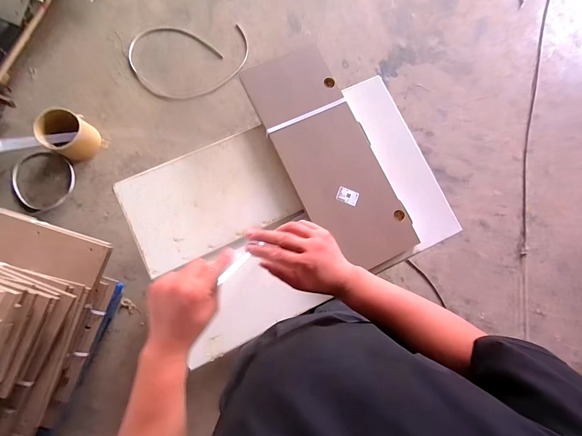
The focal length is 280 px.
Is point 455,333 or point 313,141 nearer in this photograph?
point 455,333

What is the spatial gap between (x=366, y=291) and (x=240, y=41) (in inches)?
72.02

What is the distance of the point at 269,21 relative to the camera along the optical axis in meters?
1.78

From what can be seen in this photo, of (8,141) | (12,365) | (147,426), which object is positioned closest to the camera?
(147,426)

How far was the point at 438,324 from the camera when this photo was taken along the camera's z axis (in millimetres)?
388

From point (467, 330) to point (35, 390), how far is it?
4.674ft

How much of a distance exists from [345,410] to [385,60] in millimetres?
2046

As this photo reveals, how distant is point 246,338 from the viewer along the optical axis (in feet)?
2.56

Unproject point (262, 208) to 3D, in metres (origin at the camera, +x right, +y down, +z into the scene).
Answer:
(-0.086, -0.029, 0.827)

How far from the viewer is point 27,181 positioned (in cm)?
147.8

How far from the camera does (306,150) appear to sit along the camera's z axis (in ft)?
2.75

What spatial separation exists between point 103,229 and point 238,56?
1.27 meters

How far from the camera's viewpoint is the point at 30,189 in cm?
148.4

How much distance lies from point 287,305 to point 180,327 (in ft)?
1.52

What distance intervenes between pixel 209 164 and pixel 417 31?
71.06 inches

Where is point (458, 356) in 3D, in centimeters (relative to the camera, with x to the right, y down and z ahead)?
(21.7, 18.0, 36.1)

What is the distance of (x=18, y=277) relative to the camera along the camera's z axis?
100.0 centimetres

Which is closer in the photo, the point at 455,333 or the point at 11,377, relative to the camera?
the point at 455,333

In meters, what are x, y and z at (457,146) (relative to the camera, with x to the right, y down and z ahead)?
(1.046, -0.449, 1.751)

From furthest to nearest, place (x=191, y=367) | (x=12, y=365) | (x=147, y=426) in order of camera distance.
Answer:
(x=12, y=365) > (x=191, y=367) > (x=147, y=426)

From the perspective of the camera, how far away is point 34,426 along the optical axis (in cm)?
105.8

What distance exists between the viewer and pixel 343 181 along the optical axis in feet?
2.71

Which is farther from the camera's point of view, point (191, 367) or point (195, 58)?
point (195, 58)
